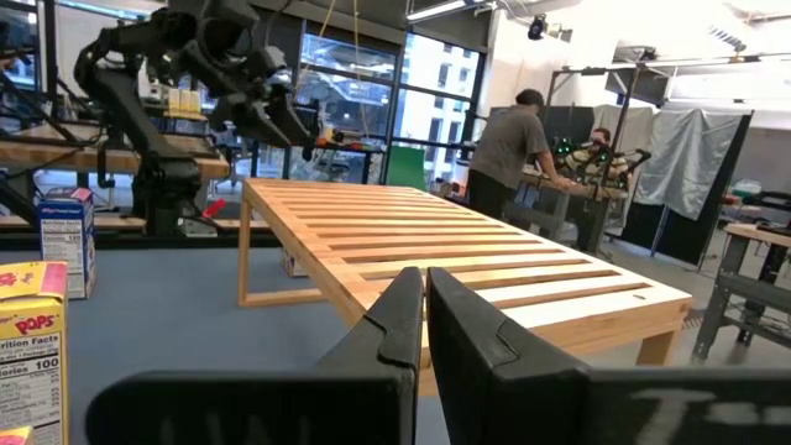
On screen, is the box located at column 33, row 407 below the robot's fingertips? Yes.
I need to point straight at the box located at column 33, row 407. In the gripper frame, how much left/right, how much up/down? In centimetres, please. 24.4 centimetres left; 15.0 centimetres down.
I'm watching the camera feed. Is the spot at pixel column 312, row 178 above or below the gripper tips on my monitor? Above.
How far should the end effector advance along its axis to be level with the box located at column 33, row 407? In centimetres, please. 10.5 centimetres.
